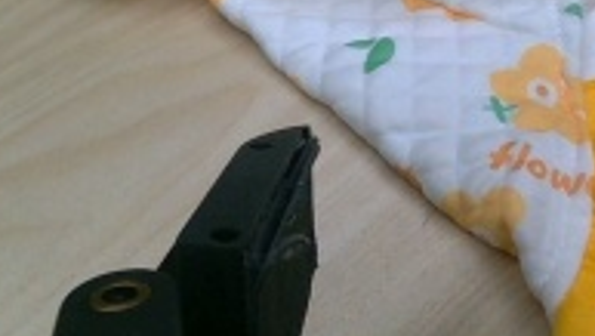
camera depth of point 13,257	16.0 centimetres.
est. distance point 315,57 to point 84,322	11.8 centimetres.
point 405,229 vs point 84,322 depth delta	8.3 centimetres.
